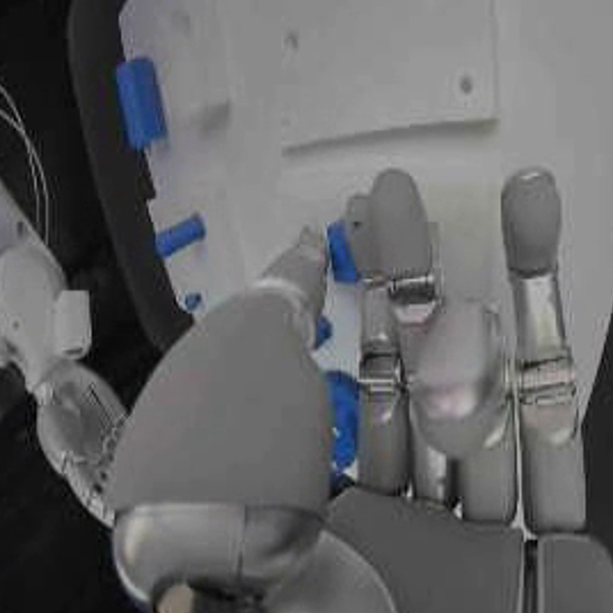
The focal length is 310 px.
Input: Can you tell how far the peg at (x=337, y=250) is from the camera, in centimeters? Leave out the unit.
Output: 12.6
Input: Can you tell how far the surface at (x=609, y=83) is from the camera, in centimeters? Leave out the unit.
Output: 5.8
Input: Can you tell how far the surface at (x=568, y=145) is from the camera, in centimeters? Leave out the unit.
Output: 7.5
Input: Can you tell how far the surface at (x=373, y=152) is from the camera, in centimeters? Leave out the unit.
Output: 12.5
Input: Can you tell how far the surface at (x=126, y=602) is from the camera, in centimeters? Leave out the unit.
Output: 53.0
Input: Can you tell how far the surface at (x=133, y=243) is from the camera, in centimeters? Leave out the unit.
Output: 41.6
